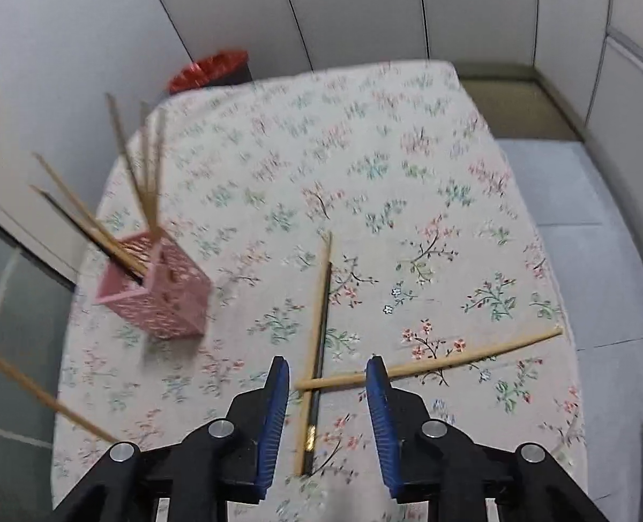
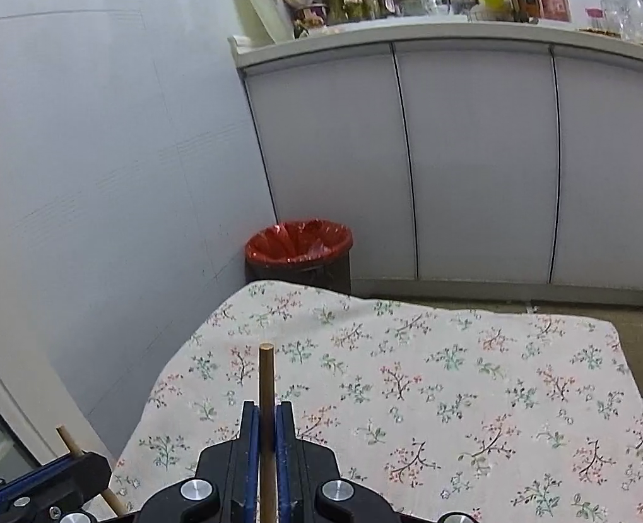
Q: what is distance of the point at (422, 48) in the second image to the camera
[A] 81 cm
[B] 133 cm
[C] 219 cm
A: [A]
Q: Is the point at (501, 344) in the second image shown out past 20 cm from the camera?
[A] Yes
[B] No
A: [A]
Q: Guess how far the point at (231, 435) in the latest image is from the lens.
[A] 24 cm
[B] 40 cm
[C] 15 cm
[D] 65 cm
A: [B]
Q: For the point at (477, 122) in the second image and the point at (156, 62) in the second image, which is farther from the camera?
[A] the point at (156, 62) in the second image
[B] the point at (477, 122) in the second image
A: [B]
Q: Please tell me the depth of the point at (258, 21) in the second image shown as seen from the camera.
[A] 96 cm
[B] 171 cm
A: [A]
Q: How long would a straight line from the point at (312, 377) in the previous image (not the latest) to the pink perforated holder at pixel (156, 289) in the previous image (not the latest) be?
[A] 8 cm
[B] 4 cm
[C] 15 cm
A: [C]
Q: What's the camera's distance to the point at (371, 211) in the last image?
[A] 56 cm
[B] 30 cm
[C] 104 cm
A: [C]
